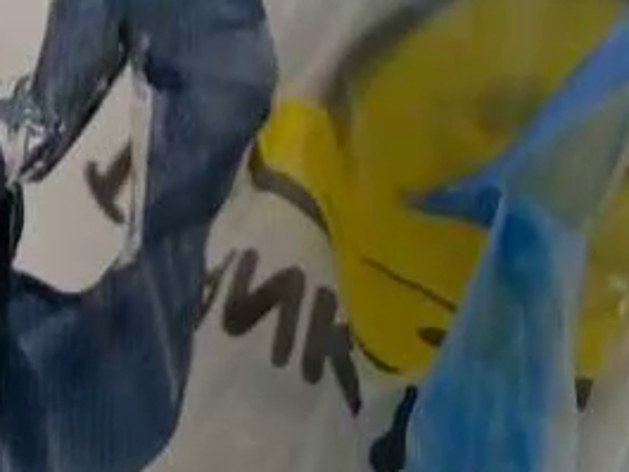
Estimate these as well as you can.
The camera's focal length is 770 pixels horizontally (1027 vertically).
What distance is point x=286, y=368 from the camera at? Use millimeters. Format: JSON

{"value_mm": 290}

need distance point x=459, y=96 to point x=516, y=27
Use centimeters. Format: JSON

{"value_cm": 2.2}

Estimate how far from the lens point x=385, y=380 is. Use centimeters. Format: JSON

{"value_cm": 28.1}

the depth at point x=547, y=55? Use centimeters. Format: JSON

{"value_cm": 22.7}

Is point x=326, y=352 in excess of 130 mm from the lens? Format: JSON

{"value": true}

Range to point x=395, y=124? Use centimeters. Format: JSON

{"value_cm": 24.0}

